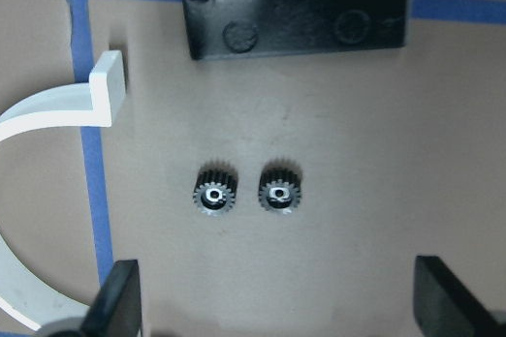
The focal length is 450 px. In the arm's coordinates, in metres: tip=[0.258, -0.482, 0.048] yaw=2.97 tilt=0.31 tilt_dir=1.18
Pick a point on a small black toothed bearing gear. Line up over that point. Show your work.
Small black toothed bearing gear: pixel (215, 186)
Spot straight below the gripper: (274, 170)
Gap right in the picture ≈ -0.028 m
Gap up in the picture ≈ -0.006 m
Picture right, in the arm's axes = (cos(yaw), sin(yaw)) = (cos(2.97), sin(2.97)) = (-0.985, 0.171)
Picture up, in the arm's axes = (-sin(yaw), cos(yaw)) = (-0.171, -0.985)
Move = gap right × picture right + gap up × picture up = -0.028 × (-0.985, 0.171) + (-0.006) × (-0.171, -0.985) = (0.029, 0.001) m
Target = tip + move = (0.258, -0.482) + (0.029, 0.001) = (0.287, -0.481) m
Length of the move = √(0.029² + 0.001²) = 0.029 m
Lined up to begin with (within 0.02 m)? 0.029 ≥ 0.02, so no
